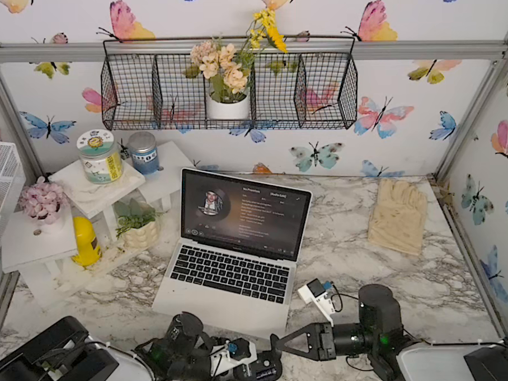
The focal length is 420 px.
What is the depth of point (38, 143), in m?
1.173
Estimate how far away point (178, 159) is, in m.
1.060
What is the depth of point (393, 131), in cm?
114.4
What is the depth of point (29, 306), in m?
0.973
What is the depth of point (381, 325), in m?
0.709
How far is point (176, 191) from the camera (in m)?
0.998
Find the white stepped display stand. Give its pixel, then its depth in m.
(25, 246), 1.025 m
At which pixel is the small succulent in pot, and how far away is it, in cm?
(138, 229), 98.7 cm
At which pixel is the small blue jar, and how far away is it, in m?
(142, 144), 0.985 m
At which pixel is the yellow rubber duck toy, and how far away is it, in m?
(86, 255), 0.982 m
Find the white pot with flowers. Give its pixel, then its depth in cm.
(226, 68), 82.6 cm
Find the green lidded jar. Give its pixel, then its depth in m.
(103, 156), 0.847 m
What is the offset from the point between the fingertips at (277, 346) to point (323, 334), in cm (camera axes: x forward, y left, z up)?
-4.8, -7.4, 3.5
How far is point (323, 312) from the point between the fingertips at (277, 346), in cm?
10.7
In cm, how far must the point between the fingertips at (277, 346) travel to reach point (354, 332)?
14.3
